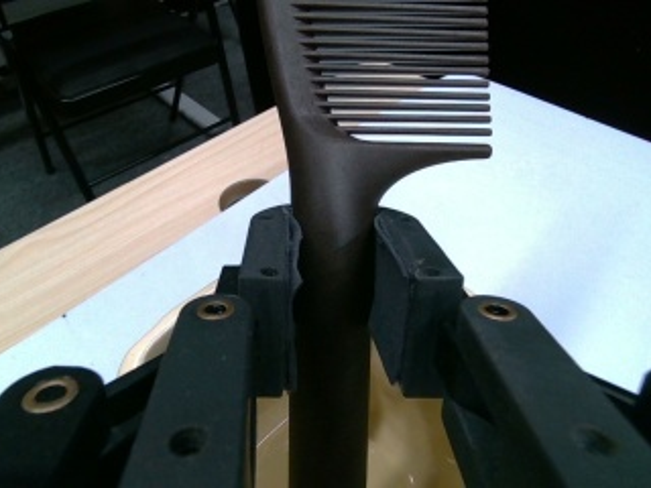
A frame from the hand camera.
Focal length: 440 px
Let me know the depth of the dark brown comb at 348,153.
9.9 centimeters
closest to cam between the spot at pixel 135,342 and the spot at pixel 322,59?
the spot at pixel 322,59
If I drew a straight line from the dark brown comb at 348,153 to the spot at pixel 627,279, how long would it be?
24.6 centimeters
